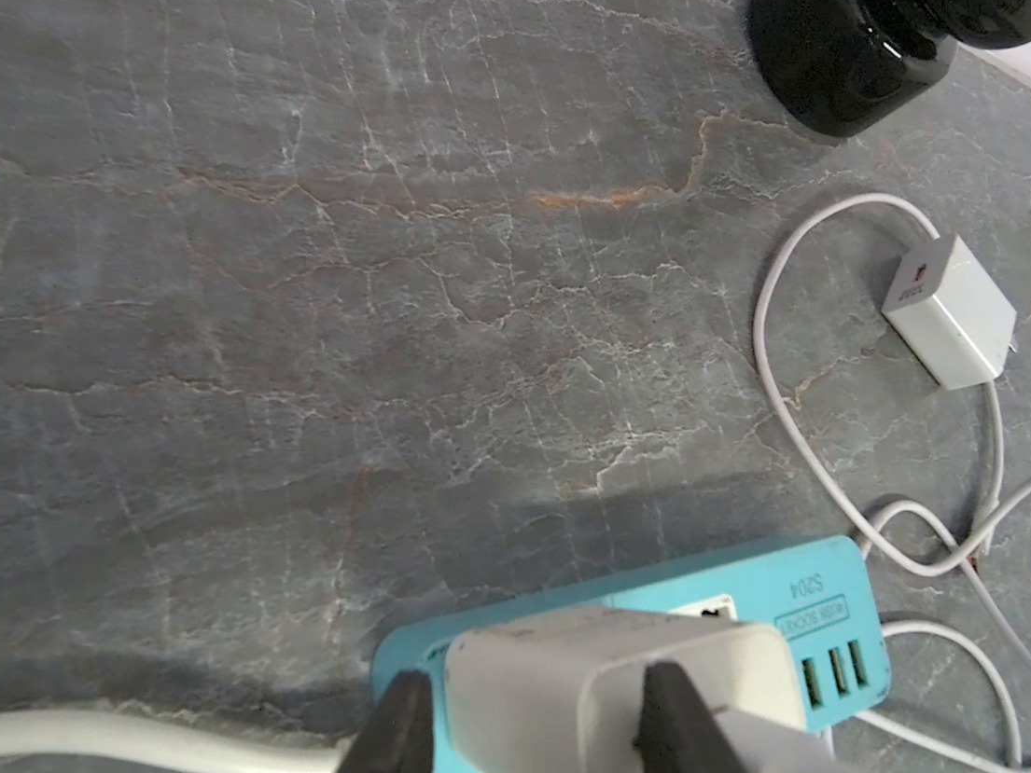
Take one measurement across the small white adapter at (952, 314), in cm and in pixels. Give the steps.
Actual size ≈ 5.0 cm
Edge pixels: (910, 347), (994, 283)
Size in the image = sqrt((994 - 910)^2 + (347 - 283)^2) = 106 px
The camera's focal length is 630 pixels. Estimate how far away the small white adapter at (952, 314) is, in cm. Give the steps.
Distance from the camera = focal length * actual size / size in the image = 630 * 5.0 / 106 = 29.7 cm
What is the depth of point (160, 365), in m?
0.160
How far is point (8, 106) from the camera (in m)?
0.160
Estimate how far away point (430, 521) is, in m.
0.181
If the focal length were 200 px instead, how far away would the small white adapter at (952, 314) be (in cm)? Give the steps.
Distance from the camera = focal length * actual size / size in the image = 200 * 5.0 / 106 = 9.4 cm
